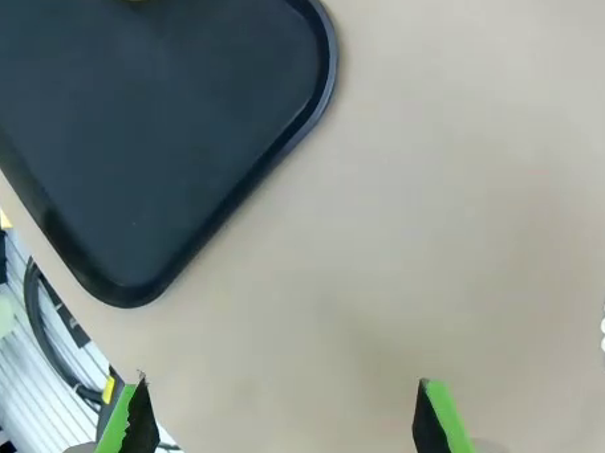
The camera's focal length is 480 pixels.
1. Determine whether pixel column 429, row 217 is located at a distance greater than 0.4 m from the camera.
No
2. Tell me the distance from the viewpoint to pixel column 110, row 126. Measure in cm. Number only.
31.9
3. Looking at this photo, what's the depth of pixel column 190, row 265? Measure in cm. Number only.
32.0
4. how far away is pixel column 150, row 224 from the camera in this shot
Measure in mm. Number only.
319
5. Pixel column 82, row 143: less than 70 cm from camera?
Yes
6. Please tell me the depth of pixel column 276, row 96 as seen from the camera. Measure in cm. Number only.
27.3
